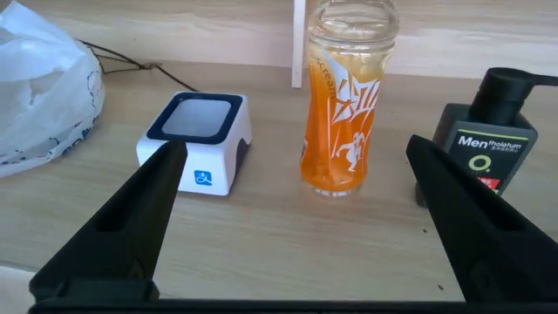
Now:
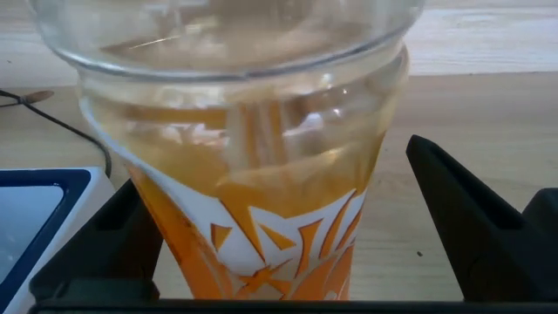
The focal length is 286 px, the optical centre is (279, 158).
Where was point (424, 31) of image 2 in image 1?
[435, 44]
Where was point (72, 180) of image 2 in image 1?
[233, 99]
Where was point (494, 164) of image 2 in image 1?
hidden
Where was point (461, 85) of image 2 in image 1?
[458, 84]
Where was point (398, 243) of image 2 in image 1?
[396, 159]
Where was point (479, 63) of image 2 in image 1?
[475, 70]
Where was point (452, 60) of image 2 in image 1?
[455, 67]
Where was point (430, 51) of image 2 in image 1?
[439, 59]
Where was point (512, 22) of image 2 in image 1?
[499, 43]
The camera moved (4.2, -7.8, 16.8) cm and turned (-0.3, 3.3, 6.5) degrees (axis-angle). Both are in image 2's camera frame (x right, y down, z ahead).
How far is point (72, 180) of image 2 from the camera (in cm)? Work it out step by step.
Match in image 1: (233, 99)
Lens distortion: small
Without the rotation = (233, 99) rotated by (0.3, -3.3, -6.5) degrees = (209, 103)
Shift in x = 209 - 72 = 137 px
Pixels from centre = 209 - 279 = -70 px
Depth = (focal length · move right - pixels from centre · move ahead) / shift = (286 · 4.2 - (-70) · 16.8) / 137 = (1201.2 - (-1176)) / 137 = 2377.2 / 137 = 17.4 cm
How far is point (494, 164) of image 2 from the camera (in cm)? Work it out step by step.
Match in image 1: hidden, so can't triangulate
Estimated depth ≈ 26.1 cm
